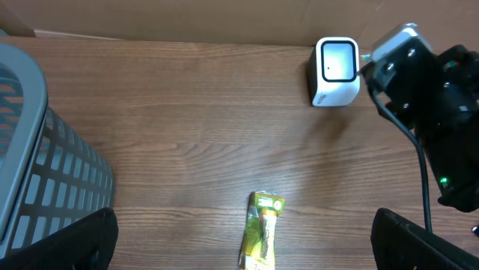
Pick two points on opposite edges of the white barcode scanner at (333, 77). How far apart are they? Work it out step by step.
Physical size ≈ 13.9 cm
Opposite edges: (333, 37), (333, 106)
Size in the image = 106 - 37 = 69 px
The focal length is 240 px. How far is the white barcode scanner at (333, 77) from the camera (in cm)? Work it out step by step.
Distance from the camera = focal length · physical size / size in the image = 240 · 13.9 / 69 = 48.3 cm
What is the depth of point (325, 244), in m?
0.44
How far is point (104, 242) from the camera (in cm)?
8.6
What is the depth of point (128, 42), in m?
0.57
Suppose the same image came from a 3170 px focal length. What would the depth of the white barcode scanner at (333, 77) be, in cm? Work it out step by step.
Distance from the camera = focal length · physical size / size in the image = 3170 · 13.9 / 69 = 638.6 cm
